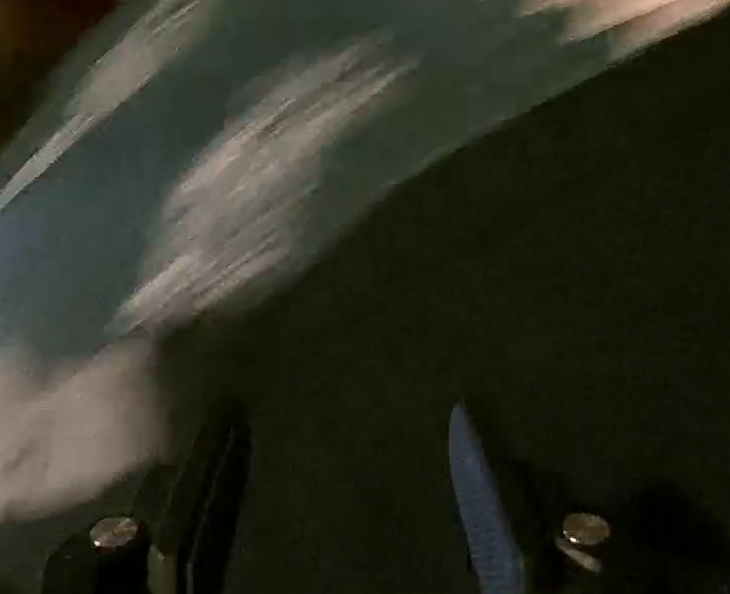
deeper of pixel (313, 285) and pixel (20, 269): pixel (20, 269)
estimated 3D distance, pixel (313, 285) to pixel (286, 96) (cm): 13.0
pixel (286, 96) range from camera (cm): 32.0
